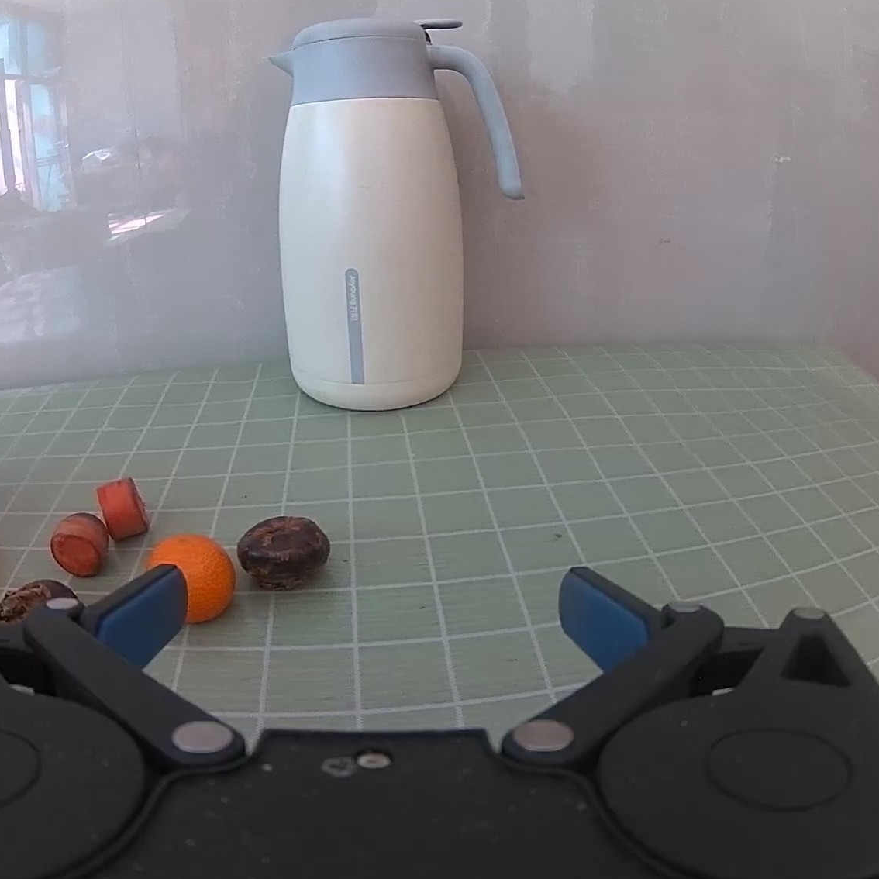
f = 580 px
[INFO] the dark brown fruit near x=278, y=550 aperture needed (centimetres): 4
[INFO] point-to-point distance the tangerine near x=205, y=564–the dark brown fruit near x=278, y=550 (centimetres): 3
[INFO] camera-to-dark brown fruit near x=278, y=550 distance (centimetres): 24
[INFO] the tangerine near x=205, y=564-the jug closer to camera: tangerine
